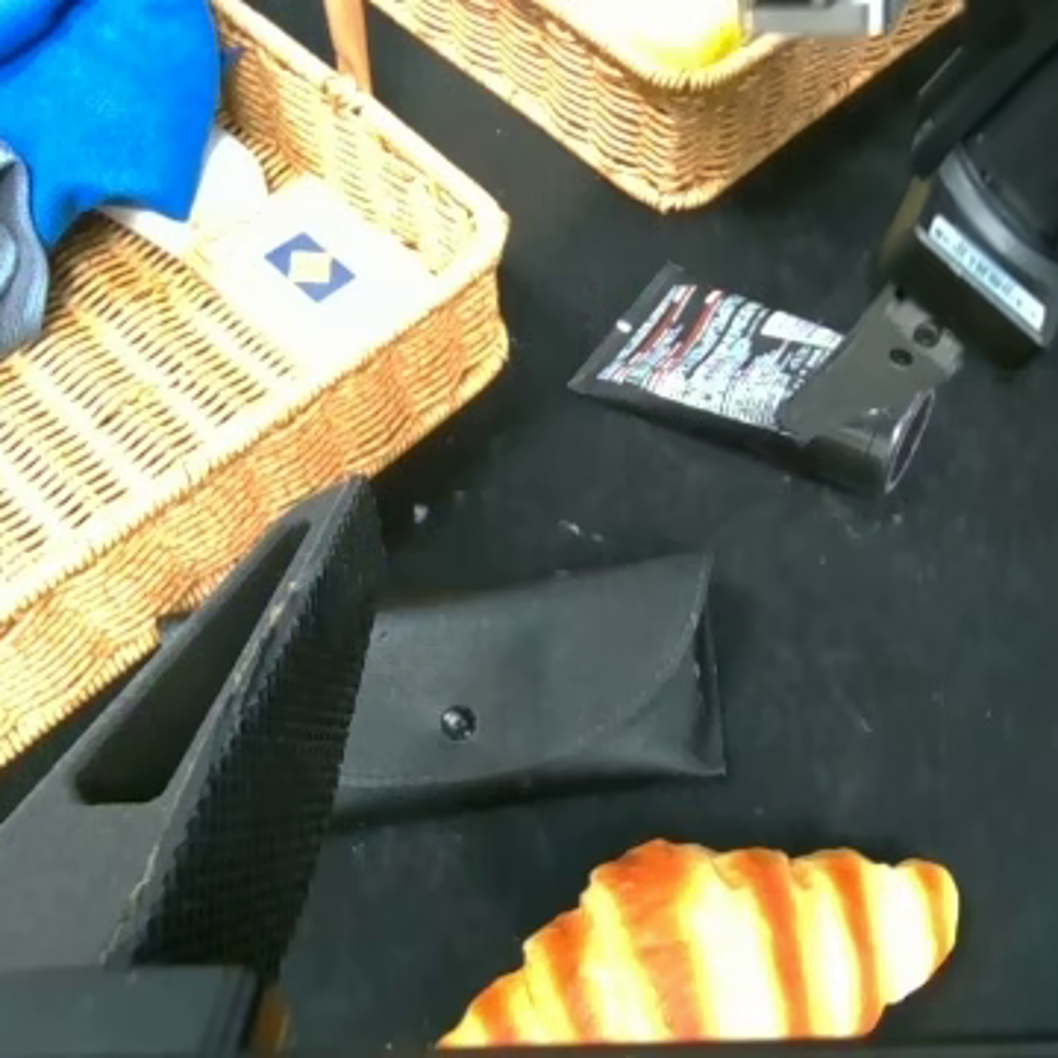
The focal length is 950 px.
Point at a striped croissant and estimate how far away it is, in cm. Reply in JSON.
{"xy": [721, 944], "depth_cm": 24.4}
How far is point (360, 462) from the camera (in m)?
0.340
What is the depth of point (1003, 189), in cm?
26.0
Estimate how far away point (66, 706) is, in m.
0.296
